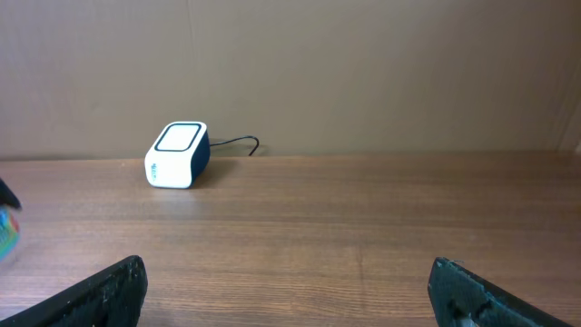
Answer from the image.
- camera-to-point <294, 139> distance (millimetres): 638
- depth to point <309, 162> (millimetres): 605
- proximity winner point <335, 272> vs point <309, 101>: point <335, 272>
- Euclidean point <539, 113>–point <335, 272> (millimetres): 553
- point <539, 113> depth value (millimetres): 577
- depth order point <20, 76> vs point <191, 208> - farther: point <20, 76>
